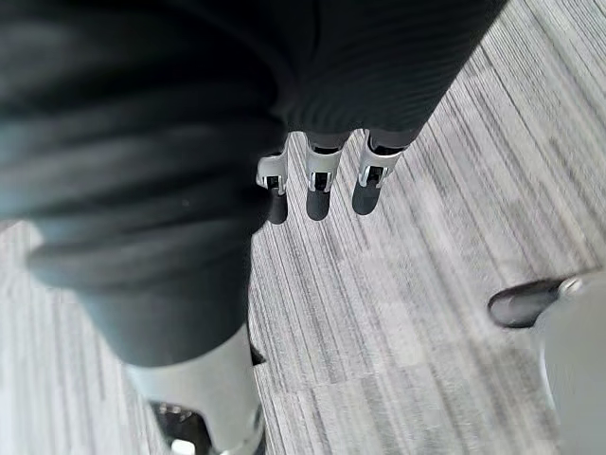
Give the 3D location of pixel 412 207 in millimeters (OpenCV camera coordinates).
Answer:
(228, -61, 556)

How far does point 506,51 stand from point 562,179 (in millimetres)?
261

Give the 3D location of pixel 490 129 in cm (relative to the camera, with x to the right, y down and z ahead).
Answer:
(35.8, -20.0, 52.6)

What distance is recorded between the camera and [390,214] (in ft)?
1.86

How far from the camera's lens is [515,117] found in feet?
1.69

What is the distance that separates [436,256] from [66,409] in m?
1.19

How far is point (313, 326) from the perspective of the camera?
0.60m

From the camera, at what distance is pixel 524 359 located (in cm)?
47.1

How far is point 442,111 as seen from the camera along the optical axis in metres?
0.56

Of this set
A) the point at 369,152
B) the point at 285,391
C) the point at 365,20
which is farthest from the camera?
the point at 285,391

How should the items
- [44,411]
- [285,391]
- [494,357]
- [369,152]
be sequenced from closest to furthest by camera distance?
1. [369,152]
2. [494,357]
3. [285,391]
4. [44,411]

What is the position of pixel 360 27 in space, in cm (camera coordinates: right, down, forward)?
(1.2, -3.9, 5.3)

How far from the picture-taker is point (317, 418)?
579 mm

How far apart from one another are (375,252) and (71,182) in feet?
1.84

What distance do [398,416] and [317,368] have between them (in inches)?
6.59

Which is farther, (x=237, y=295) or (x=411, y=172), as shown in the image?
(x=411, y=172)

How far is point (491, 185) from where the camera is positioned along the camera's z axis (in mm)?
515

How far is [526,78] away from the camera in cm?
51.4

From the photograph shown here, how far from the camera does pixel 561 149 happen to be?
48.4 centimetres

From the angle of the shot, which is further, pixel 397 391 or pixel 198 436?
pixel 397 391

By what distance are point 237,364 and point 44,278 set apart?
0.04 meters

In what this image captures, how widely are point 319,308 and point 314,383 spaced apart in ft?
0.50
